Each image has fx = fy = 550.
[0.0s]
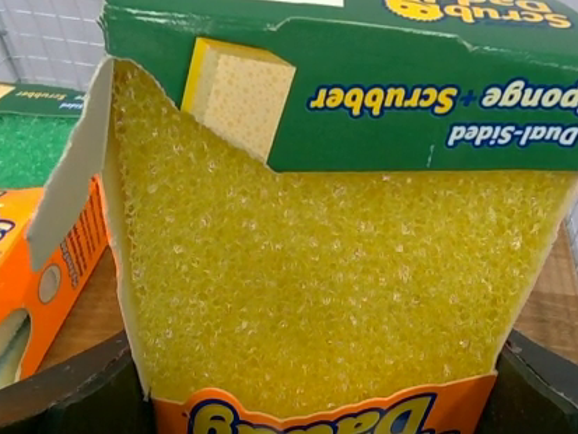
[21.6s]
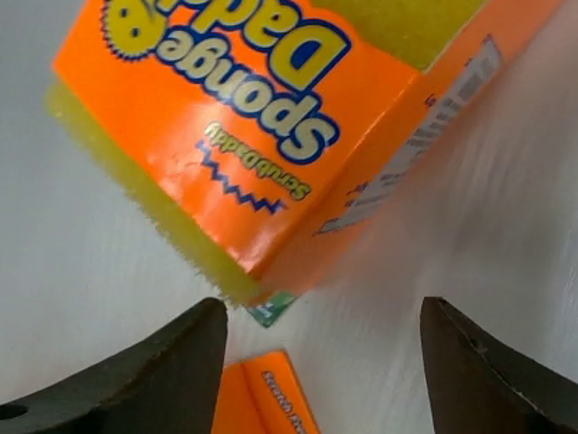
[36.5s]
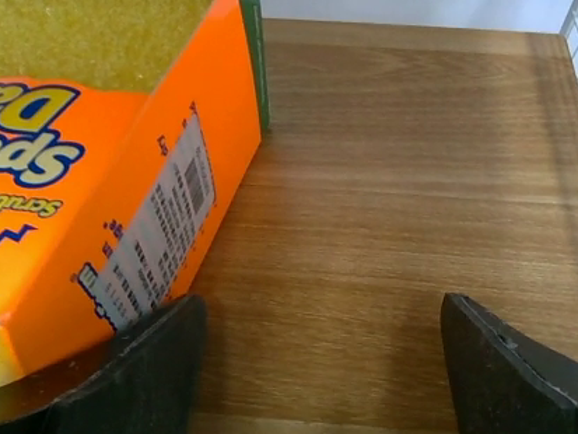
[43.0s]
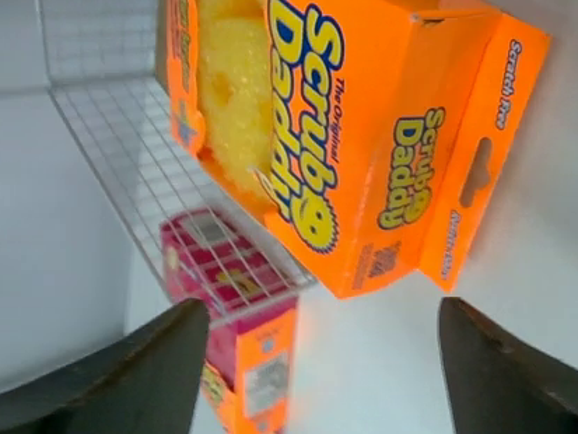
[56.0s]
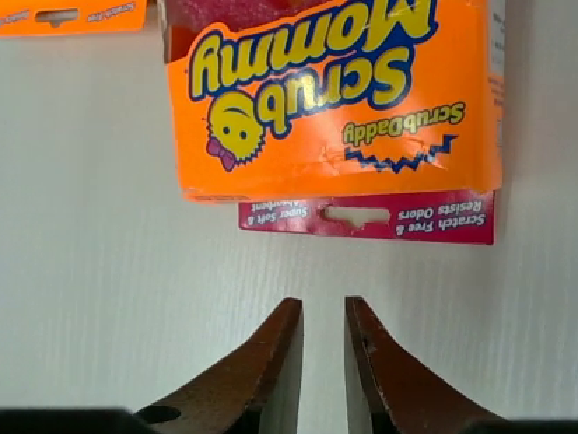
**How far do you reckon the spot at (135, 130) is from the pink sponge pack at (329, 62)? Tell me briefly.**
Around 119 mm, point to point.

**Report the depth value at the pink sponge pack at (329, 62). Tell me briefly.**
The pink sponge pack at (329, 62) sits about 159 mm away.

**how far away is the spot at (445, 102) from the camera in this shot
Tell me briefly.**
143 mm or so.

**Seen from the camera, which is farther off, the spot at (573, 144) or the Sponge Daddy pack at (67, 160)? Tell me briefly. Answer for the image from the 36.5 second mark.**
Looks like the spot at (573, 144).

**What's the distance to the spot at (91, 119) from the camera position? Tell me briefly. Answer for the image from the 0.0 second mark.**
Its depth is about 70 mm.

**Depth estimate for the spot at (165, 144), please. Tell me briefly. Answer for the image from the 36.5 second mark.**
Approximately 124 mm.

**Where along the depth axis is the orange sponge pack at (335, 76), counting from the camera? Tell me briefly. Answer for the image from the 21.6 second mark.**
Close to 100 mm.

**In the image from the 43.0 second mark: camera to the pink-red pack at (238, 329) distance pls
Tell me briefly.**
I'd say 314 mm.

